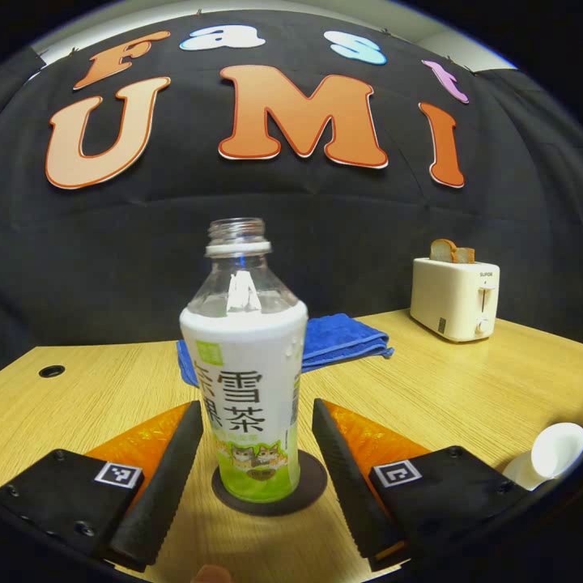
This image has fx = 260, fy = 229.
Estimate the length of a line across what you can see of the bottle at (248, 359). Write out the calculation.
True size ≈ 4.9 cm
Edges: (191, 357), (301, 362)
Apparent size = √((301 − 191)² + (362 − 357)²) = 110 px
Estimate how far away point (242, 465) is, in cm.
12.2
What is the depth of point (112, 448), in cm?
8.7
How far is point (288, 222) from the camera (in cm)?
49.3
